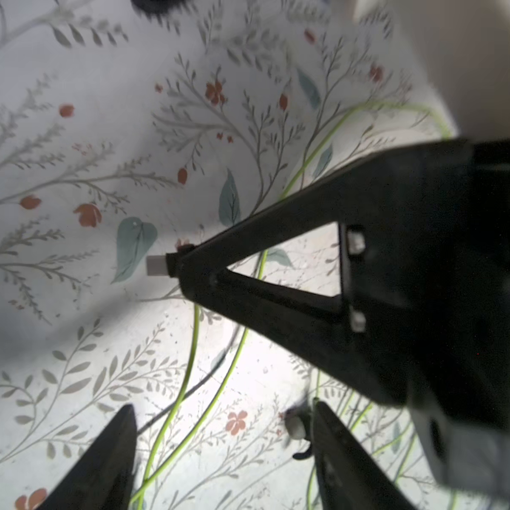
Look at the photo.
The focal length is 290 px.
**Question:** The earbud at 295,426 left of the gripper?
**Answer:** no

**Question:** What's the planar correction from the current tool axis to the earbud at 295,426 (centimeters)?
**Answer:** 4.7 right; 8.4 down

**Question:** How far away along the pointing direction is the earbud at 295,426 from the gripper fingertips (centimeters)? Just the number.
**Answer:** 5.4

